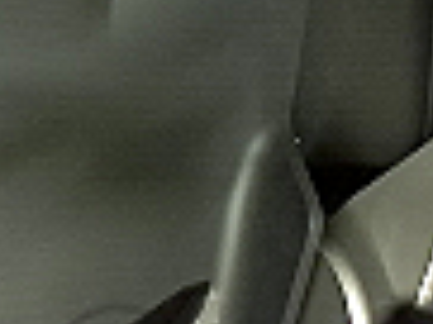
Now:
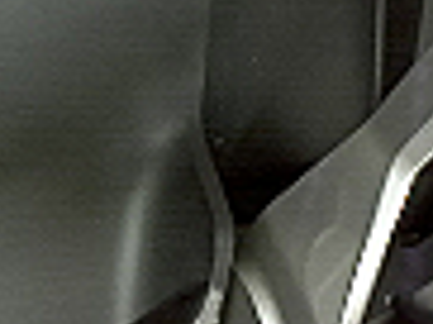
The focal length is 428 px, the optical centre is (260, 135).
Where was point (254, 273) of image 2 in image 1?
[338, 252]
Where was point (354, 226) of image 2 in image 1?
[430, 217]
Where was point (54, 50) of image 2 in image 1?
[188, 65]
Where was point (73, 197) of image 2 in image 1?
[193, 184]
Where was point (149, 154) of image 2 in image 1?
[251, 151]
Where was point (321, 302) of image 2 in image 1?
[399, 277]
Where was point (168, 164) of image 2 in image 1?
[266, 159]
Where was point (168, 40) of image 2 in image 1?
[271, 56]
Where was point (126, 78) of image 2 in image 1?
[237, 88]
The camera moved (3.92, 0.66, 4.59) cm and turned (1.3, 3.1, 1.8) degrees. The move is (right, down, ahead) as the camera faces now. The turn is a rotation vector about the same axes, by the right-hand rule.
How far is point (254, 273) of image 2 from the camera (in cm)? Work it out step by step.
In image 1: (338, 252)
Lens distortion: small
Without the rotation = (338, 252) rotated by (-1.3, -3.1, -1.8) degrees = (318, 259)
Shift in x = 318 - 254 = 64 px
Pixels from centre = 318 - 260 = 58 px
Depth = (focal length × move right - pixels from centre × move ahead) / shift = (428 × 3.92 - 58 × 4.59) / 64 = (1677.76 - 266.22) / 64 = 1411.54 / 64 = 22.1 cm
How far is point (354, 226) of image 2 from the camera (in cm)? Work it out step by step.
In image 1: (430, 217)
Lens distortion: small
Without the rotation = (430, 217) rotated by (-1.3, -3.1, -1.8) degrees = (407, 220)
Shift in x = 407 - 354 = 53 px
Pixels from centre = 407 - 260 = 147 px
Depth = (focal length × move right - pixels from centre × move ahead) / shift = (428 × 3.92 - 147 × 4.59) / 53 = (1677.76 - 674.73) / 53 = 1003.03 / 53 = 18.9 cm
